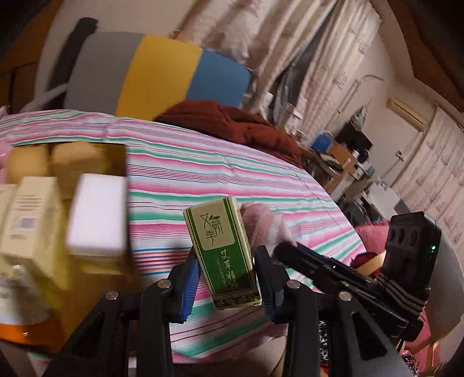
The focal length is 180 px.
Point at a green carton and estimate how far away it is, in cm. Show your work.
Location: (223, 255)
Edges: (199, 263), (250, 248)
Apparent span = √((250 - 199)² + (263 - 248)²) = 53 px
Physical span ≈ 3.3 cm
Distance from the camera = focal length × physical span / apparent span = 180 × 3.3 / 53 = 11.2 cm
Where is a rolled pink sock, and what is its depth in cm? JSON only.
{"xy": [262, 223], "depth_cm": 15.3}
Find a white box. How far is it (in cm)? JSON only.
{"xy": [99, 215], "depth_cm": 14.3}
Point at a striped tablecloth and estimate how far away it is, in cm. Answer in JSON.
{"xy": [203, 180], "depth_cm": 36.7}
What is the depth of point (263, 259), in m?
0.104
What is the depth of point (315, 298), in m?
0.065
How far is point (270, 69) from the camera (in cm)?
96.7
